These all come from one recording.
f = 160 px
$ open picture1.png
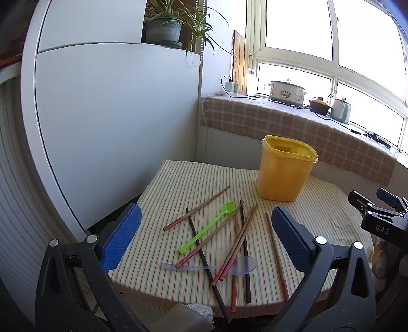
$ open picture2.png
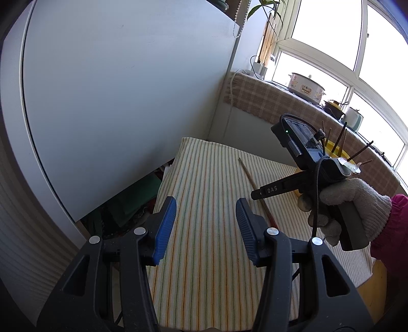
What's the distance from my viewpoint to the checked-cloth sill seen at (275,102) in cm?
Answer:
about 48.6 centimeters
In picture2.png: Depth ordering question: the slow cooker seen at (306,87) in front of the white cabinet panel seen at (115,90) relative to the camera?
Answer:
no
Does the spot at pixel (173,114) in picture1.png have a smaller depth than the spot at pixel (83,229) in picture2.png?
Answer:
no
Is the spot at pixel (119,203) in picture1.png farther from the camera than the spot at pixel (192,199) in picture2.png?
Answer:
yes
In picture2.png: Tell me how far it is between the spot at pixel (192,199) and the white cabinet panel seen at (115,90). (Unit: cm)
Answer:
about 23.7 centimeters
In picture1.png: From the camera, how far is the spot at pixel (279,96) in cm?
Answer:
about 86.0 centimeters
